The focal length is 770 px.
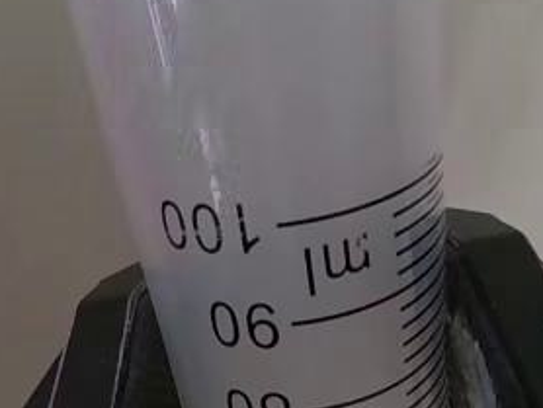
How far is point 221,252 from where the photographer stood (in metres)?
0.070

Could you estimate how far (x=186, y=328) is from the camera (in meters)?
0.075

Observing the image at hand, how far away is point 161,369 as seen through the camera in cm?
7.5

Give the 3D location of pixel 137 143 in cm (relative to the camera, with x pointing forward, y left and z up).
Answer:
(6.9, 1.2, 0.5)

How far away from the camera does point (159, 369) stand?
7.5 cm

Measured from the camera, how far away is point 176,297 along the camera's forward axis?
0.241 ft

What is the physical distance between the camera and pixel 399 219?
71 mm

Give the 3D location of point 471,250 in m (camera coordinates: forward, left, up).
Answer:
(0.075, -0.019, -0.005)

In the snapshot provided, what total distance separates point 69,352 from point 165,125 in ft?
0.074

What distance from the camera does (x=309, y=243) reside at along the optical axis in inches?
2.70

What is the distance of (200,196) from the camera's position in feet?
0.224

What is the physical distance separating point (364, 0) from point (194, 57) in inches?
0.60

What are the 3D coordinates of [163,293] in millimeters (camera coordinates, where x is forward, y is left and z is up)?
(74, 11, -9)

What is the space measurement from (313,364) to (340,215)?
0.049ft

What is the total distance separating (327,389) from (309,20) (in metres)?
0.034

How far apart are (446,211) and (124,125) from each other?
0.035 meters

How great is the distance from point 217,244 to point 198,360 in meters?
0.014

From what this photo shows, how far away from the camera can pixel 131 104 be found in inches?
2.68
